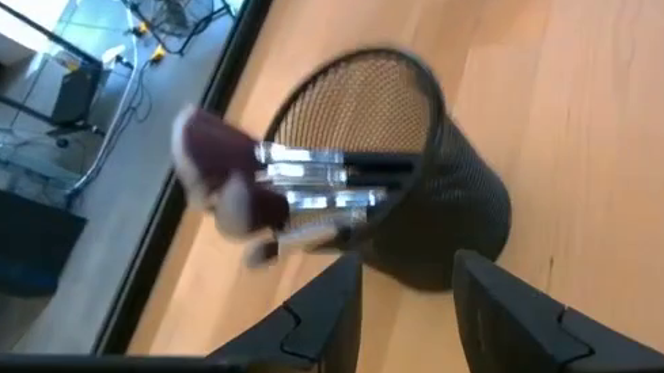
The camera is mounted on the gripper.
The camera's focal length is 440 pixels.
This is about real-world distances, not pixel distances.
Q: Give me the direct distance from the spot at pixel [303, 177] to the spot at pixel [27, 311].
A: 3.32 metres
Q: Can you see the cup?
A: Yes
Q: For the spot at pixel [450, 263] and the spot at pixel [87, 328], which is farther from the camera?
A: The spot at pixel [87, 328]
